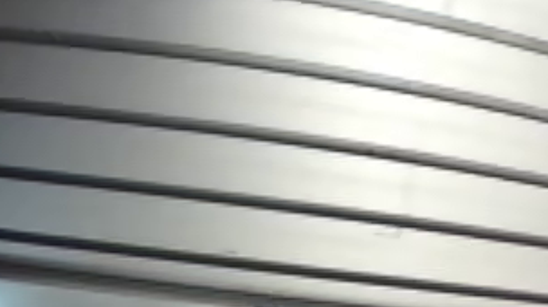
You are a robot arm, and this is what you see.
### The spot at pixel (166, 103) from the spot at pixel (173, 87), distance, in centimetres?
1.2 centimetres

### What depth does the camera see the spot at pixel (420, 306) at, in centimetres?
53.5 centimetres

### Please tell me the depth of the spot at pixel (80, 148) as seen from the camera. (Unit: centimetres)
47.2 centimetres

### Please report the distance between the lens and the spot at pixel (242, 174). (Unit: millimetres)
489 millimetres

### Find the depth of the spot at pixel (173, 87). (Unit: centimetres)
46.5 centimetres

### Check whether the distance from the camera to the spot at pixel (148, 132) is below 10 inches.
no

